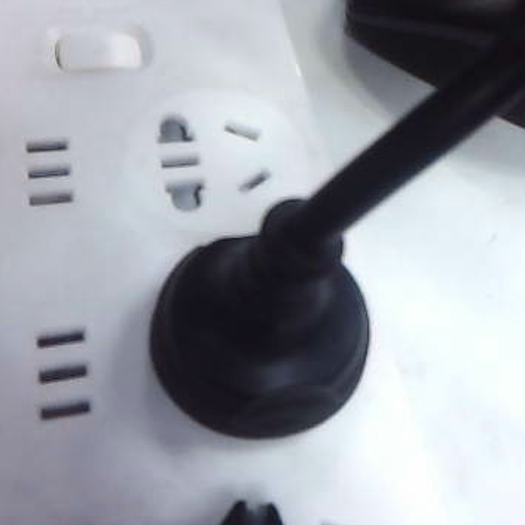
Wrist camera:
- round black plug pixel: (259, 333)
